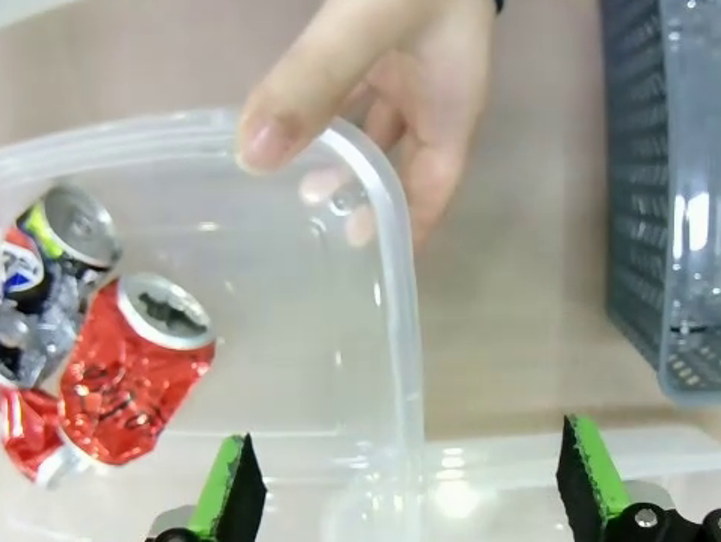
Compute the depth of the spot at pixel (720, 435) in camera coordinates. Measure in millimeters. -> Estimated at 384 millimeters.
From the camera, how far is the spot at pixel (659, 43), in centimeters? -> The spot at pixel (659, 43) sits about 24.7 centimeters away.
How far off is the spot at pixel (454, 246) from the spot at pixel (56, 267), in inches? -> About 10.2 inches, straight-line.
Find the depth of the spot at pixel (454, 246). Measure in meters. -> Depth: 0.384 meters.
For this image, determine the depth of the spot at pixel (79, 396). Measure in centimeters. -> About 24.6 centimeters.
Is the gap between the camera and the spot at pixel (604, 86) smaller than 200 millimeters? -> Nope.
